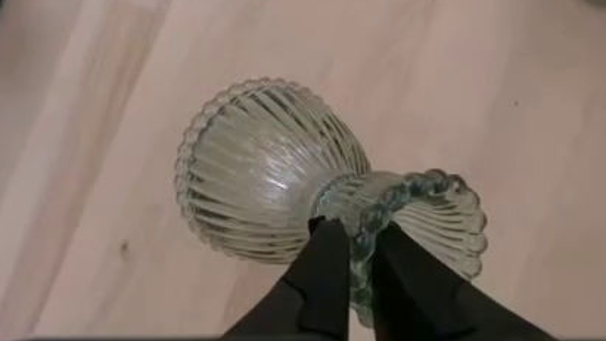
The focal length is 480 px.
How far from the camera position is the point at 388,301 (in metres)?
0.08

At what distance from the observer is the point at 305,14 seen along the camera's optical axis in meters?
0.26

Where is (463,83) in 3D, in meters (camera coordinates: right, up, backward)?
(0.088, 0.048, -0.258)

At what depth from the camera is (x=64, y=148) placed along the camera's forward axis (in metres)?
0.27

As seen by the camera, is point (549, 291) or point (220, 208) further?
point (549, 291)

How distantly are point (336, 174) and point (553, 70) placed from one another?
0.18 metres

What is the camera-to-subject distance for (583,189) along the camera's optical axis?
0.25 metres

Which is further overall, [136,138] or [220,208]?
[136,138]

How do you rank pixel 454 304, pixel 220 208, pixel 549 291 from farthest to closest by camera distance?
pixel 549 291 → pixel 220 208 → pixel 454 304

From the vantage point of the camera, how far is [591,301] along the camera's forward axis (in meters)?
0.25

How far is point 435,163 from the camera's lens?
0.26 meters

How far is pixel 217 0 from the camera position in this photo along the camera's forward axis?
268mm

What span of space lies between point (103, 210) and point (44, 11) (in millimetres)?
120

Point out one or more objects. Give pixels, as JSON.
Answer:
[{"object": "ribbed olive-clear glass candle holder", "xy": [291, 185]}]

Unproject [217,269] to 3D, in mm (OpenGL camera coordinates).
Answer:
(-47, -54, -264)

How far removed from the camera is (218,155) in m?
0.15

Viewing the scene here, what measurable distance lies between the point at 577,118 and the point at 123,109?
0.822 feet

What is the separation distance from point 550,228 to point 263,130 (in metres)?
0.18
